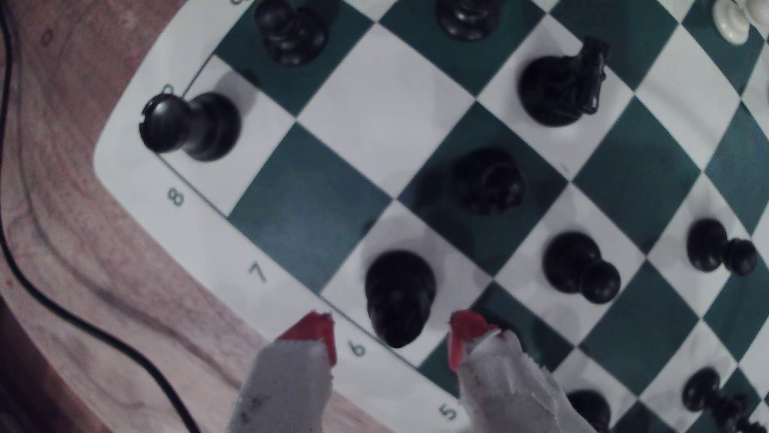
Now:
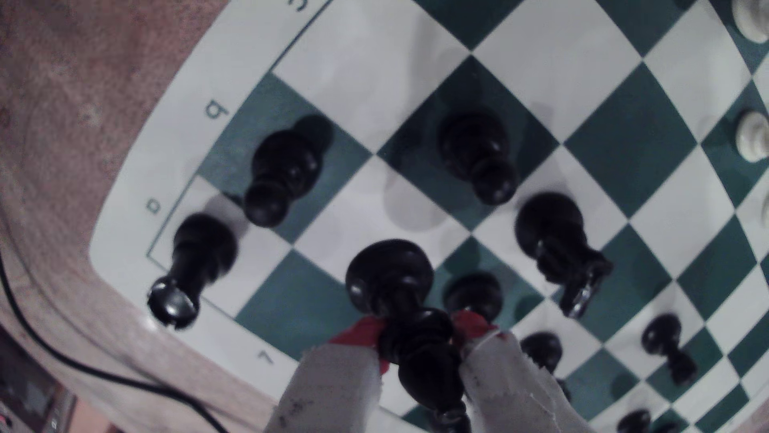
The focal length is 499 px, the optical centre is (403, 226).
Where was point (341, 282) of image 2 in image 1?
[345, 160]
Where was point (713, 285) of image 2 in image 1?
[749, 187]
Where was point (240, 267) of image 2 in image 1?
[239, 151]
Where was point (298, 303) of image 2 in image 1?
[297, 191]
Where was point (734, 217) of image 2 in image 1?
[746, 105]
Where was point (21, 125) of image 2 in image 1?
[62, 40]
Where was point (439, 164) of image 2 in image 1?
[438, 30]
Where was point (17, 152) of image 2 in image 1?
[50, 66]
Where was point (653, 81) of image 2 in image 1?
out of view
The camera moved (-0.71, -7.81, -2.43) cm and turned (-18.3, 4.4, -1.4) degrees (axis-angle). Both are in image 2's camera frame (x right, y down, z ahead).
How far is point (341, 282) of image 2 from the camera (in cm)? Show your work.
In image 1: (345, 160)
Lens distortion: small
Corrected for the turn = (345, 160) rotated by (18.3, -4.4, 1.4) degrees = (301, -20)
Disparity in y = -20 - 282 = -302 px
Pixels from centre = -20 - 226 = -246 px
Depth = (focal length * move down - pixels from centre * move ahead) / disparity = (499 * (-7.81) - (-246) * (-2.43)) / (-302) = (-3897.19 - 597.78) / (-302) = -4494.97 / (-302) = 14.9 cm
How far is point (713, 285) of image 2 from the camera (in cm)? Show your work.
In image 1: (749, 187)
Lens distortion: too large to triangulate
Depth by eye ≈ 15.8 cm
